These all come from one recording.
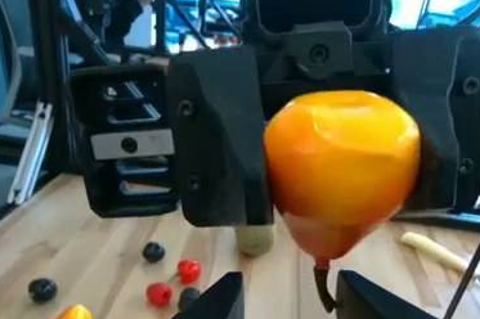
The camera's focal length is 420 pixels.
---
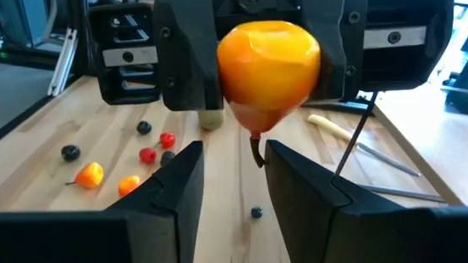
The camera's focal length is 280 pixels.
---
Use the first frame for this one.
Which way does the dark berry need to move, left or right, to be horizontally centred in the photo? Right.
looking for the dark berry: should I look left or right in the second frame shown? Left.
